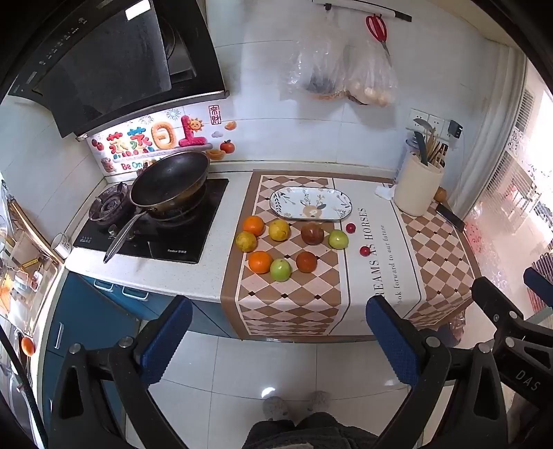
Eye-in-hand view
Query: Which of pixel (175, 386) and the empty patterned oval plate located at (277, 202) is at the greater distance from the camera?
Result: pixel (175, 386)
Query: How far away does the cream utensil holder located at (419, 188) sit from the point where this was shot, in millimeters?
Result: 606
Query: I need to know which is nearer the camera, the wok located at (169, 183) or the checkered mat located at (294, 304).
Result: checkered mat
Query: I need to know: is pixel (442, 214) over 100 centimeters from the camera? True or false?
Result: false
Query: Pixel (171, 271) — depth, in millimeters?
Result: 569
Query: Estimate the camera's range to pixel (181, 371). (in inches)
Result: 39.4
